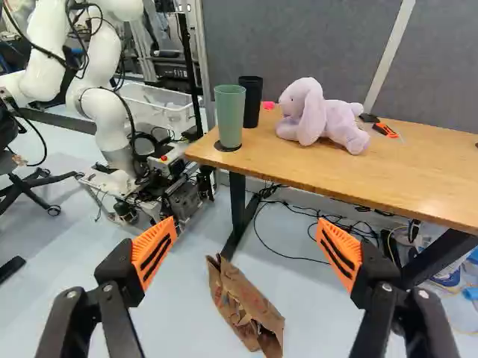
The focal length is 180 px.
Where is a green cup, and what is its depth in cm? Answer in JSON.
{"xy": [229, 96], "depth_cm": 45.4}
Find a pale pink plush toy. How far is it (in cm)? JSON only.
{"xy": [312, 117], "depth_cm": 51.3}
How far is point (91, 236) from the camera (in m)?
1.13
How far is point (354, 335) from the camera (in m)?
0.77
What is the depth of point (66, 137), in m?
2.20
